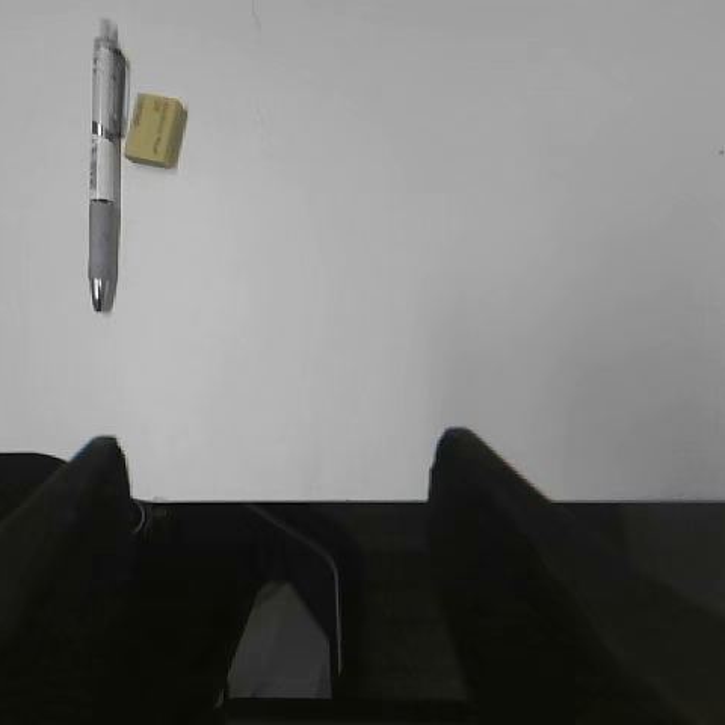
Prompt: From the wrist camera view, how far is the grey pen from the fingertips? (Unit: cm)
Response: 29.9 centimeters

